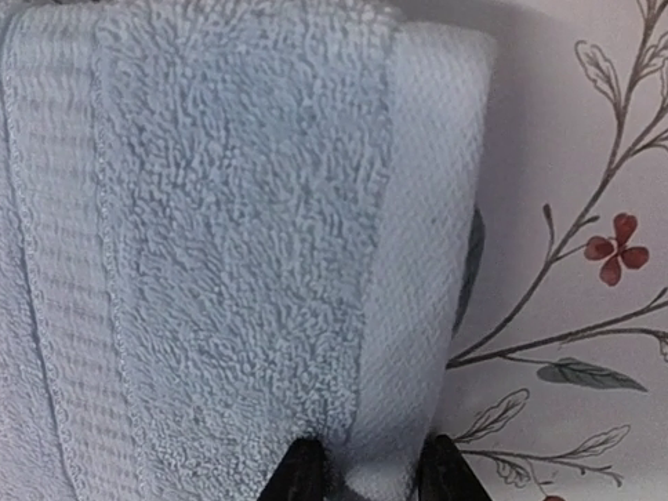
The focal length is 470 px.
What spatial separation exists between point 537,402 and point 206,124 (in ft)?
0.278

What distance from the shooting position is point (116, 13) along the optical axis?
66mm

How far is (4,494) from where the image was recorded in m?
0.113

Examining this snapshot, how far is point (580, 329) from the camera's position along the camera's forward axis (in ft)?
0.278

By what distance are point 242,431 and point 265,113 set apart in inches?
2.45

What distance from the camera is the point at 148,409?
3.66 inches

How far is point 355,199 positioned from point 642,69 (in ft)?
0.192

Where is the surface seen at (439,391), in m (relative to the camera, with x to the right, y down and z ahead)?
(0.019, 0.026, 0.083)

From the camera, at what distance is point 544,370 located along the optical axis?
88 mm

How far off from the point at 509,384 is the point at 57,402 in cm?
10.3

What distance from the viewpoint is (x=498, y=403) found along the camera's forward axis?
0.299 ft

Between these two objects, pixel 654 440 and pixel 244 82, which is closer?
pixel 244 82

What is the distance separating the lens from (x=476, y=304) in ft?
0.278

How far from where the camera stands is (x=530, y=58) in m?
0.071

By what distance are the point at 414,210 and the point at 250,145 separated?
1.10 inches

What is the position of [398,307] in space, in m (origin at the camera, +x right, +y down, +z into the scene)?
(0.011, 0.009, 0.077)

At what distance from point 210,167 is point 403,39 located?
3.7cm

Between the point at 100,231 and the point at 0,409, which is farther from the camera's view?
the point at 0,409

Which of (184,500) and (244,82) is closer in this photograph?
(244,82)

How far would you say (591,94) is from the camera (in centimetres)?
7.1

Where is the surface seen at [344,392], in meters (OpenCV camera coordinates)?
(0.002, 0.026, 0.085)
